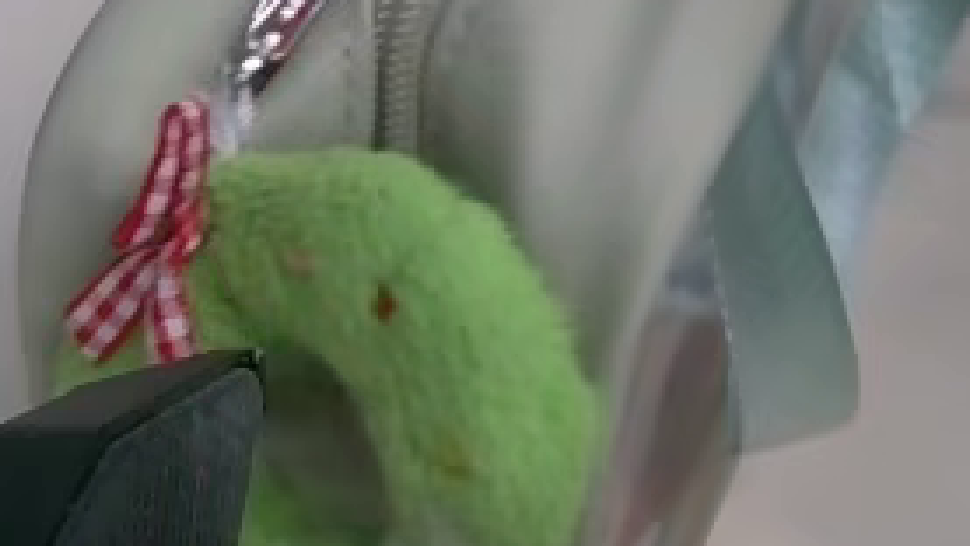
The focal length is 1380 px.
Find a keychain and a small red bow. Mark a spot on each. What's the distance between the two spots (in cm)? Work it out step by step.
Keychain: pixel (379, 390), depth ≈ 12.8 cm
Small red bow: pixel (138, 225), depth ≈ 13.6 cm
Gap in the image plane ≈ 3.0 cm
Depth gap = 13.6 - 12.8 = 0.8 cm
Total distance = sqrt(gap in the image plane^2 + depth gap^2) = sqrt(3.0^2 + 0.8^2) = 3.1 cm
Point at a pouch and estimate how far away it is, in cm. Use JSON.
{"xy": [642, 22], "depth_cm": 14.9}
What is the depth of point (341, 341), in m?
0.129
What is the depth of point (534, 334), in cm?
12.9
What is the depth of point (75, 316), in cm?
13.6
